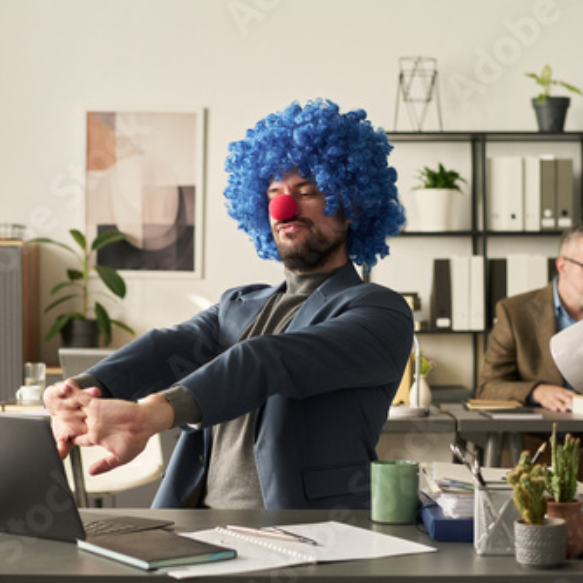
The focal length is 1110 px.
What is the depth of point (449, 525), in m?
1.737
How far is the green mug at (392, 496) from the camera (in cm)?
186.5
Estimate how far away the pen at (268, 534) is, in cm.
172.8
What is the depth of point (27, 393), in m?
4.270
